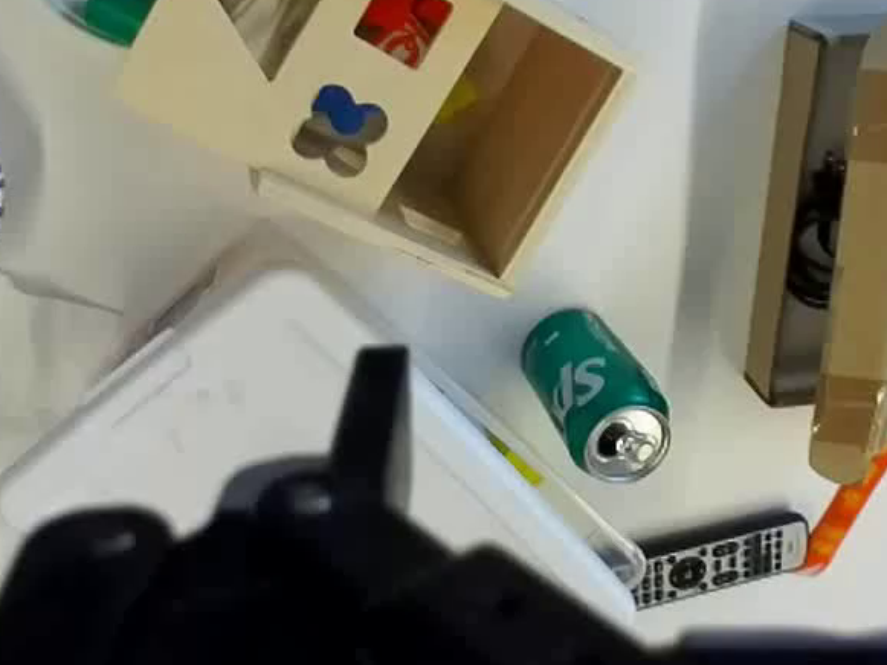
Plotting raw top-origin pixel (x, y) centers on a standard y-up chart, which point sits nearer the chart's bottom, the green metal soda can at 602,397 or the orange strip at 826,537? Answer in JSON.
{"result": "the green metal soda can"}
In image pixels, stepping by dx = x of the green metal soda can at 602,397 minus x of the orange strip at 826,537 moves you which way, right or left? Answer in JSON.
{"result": "left"}
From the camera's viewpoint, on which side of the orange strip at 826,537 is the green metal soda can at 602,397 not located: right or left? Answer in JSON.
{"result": "right"}
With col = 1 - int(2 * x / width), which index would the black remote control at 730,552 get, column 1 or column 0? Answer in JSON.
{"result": "column 0"}
